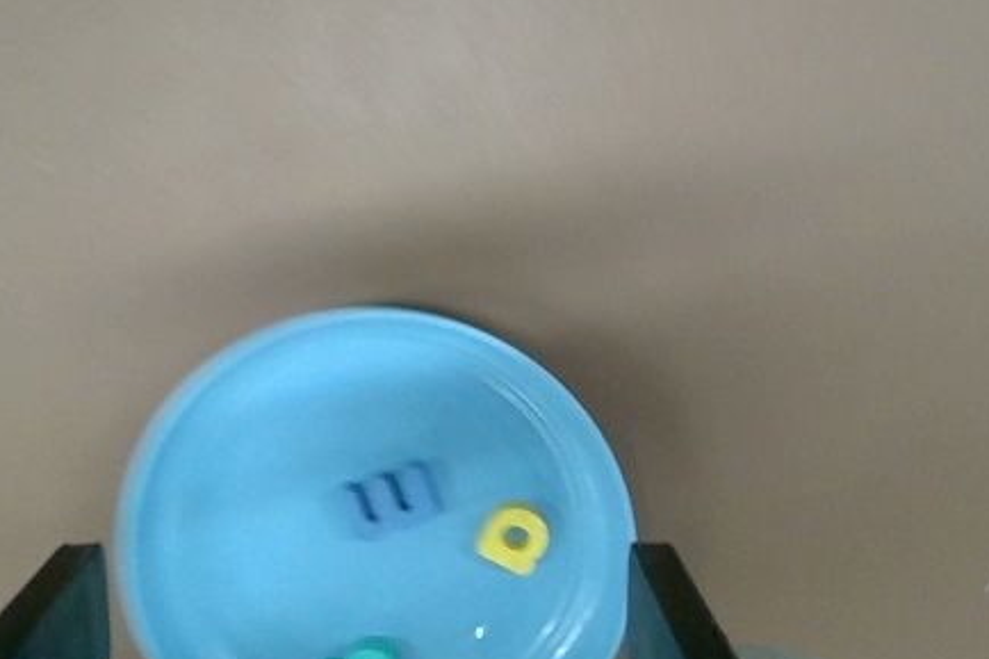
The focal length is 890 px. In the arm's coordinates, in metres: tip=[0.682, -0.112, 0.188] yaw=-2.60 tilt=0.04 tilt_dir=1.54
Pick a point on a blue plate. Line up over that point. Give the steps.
Blue plate: pixel (226, 448)
Going straight down, the gripper lands at: (410, 336)
Offset right in the picture ≈ -0.074 m
Offset up in the picture ≈ -0.045 m
Picture right, in the arm's axes = (cos(yaw), sin(yaw)) = (cos(-2.60), sin(-2.60)) = (-0.857, -0.516)
Picture up, in the arm's axes = (-sin(yaw), cos(yaw)) = (0.516, -0.857)
Move = offset right · picture right + offset up · picture up = -0.074 · (-0.857, -0.516) + (-0.045) · (0.516, -0.857) = (0.040, 0.077) m
New position = tip + move = (0.682, -0.112) + (0.040, 0.077) = (0.722, -0.035) m
Distance to move = √(0.040² + 0.077²) = 0.087 m
Lined up to begin with (within 0.02 m)? 0.087 ≥ 0.02, so no
